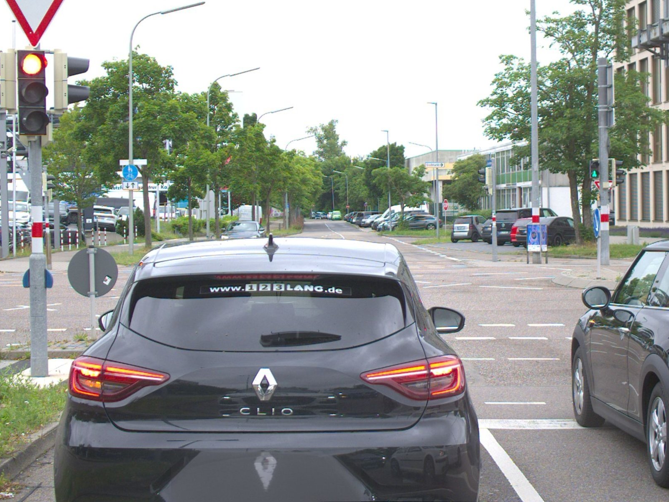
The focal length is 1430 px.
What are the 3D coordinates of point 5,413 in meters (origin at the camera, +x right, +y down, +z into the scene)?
(-2.20, 1.08, 9.61)

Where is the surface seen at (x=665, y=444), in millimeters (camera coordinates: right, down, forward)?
(1880, 1093, 8148)

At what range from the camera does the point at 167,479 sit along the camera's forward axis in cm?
538

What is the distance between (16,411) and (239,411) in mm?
5717

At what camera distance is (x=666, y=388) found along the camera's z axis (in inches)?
323

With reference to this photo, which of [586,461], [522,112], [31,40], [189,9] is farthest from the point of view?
[522,112]

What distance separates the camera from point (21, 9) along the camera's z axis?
539 inches

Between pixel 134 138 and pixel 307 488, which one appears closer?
pixel 307 488

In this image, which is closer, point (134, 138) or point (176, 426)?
point (176, 426)

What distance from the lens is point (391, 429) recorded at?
5323 mm

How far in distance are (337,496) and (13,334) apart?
15.1 meters

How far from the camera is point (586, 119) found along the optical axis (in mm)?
55175

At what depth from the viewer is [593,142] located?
5756 centimetres

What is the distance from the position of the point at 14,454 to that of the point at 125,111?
47001 millimetres

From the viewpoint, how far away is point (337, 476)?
5.33 meters

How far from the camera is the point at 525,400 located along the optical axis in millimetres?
12446

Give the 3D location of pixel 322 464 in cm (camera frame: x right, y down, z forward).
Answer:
(-5, 79, 531)

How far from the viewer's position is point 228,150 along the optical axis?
69.4 meters

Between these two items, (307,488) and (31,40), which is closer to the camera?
(307,488)

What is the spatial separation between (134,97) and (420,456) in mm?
51111

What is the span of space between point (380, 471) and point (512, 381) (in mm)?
8780

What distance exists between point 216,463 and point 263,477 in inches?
7.2

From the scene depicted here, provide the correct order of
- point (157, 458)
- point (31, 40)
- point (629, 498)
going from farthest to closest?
point (31, 40) → point (629, 498) → point (157, 458)
